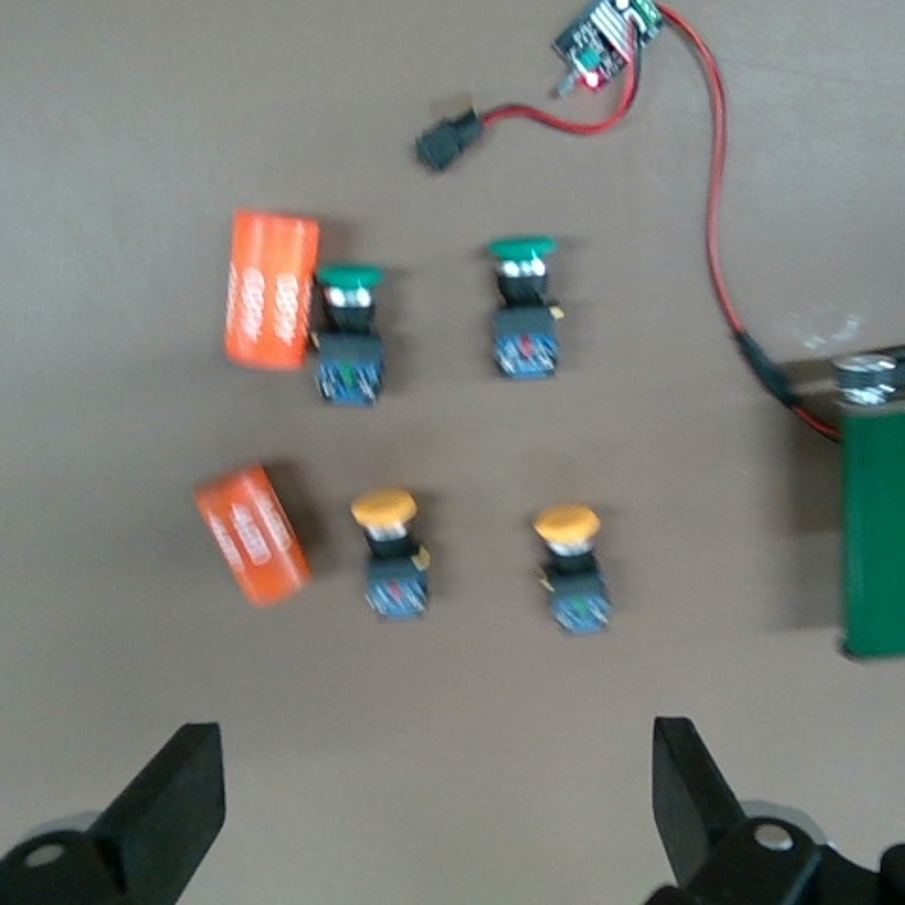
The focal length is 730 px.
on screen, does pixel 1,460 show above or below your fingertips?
In the photo, pixel 1,460 is above the fingertips.
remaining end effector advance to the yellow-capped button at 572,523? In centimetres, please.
Still 29.0 centimetres.
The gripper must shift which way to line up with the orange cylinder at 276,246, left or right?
left
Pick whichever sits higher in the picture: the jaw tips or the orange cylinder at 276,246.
In the picture, the orange cylinder at 276,246 appears higher than the jaw tips.
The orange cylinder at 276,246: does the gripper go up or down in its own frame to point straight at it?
In the gripper's frame, the vertical direction toward the orange cylinder at 276,246 is up.
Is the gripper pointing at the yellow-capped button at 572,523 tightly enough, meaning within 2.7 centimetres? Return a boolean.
false
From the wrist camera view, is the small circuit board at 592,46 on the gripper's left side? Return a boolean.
false
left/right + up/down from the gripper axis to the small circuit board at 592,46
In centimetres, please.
Move the gripper 6.6 centimetres right and 26.3 centimetres up.
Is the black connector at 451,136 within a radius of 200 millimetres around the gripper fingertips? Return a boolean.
false
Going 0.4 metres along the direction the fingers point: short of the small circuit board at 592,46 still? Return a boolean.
false
